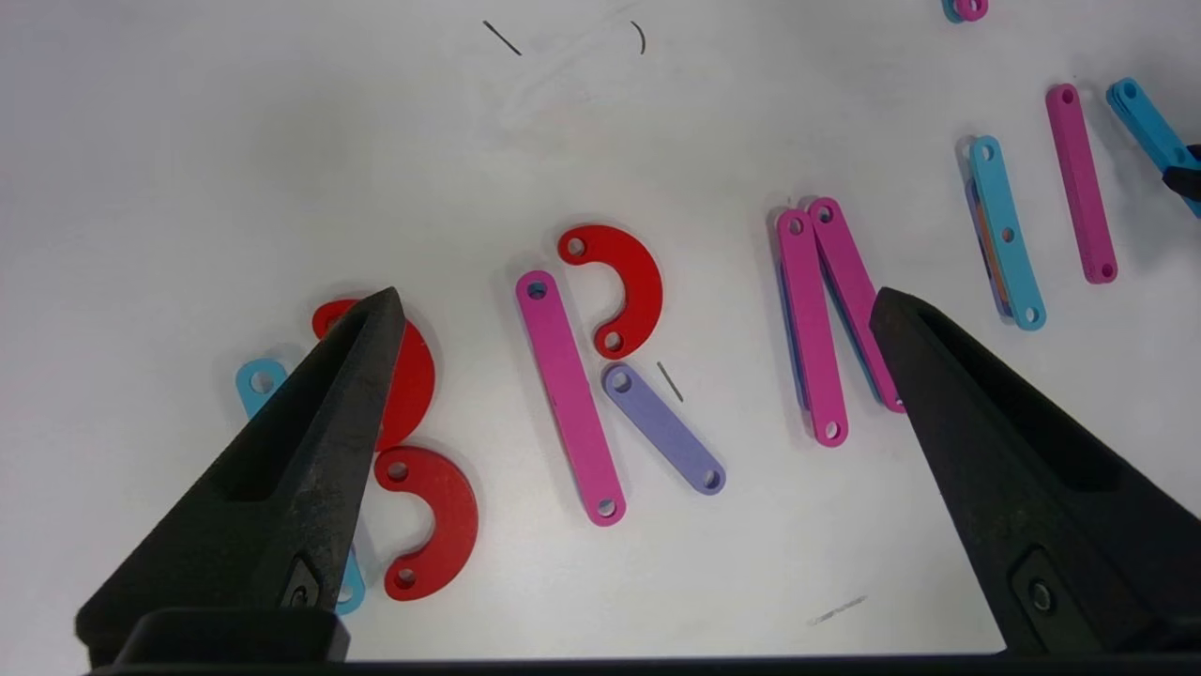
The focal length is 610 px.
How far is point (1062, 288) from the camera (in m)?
0.381
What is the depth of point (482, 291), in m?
0.294
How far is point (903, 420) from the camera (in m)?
0.353
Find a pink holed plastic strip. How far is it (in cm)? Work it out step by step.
Location: (552, 341)
Endpoints: (530, 273), (611, 524)
Size in the image = sqrt((611 - 530)^2 + (524 - 273)^2) = 264 px
True size ≈ 13.1 cm
Depth = focal length * true size / size in the image = 610 * 13.1 / 264 = 30.3 cm
